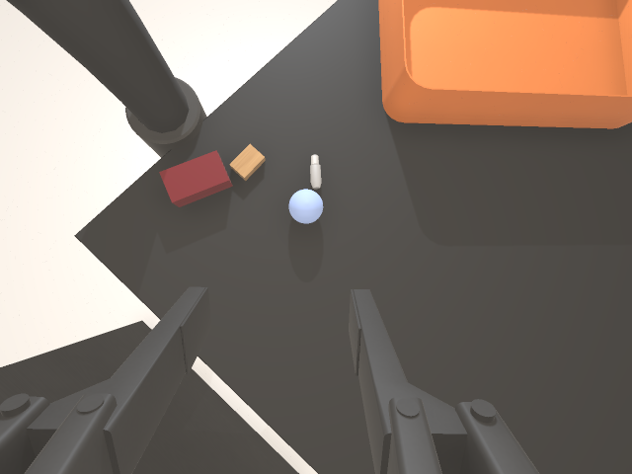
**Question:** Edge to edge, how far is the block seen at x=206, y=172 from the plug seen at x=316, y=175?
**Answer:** 10 cm.

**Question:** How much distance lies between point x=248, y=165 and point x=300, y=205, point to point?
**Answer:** 9 cm.

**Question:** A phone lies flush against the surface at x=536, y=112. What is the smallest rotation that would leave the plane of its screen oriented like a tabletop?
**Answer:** 90°.

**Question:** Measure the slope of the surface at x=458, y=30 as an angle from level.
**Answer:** 0°.

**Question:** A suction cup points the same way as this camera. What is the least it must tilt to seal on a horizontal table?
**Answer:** 8°.

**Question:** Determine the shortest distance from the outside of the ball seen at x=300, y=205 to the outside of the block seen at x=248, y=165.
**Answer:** 6 cm.

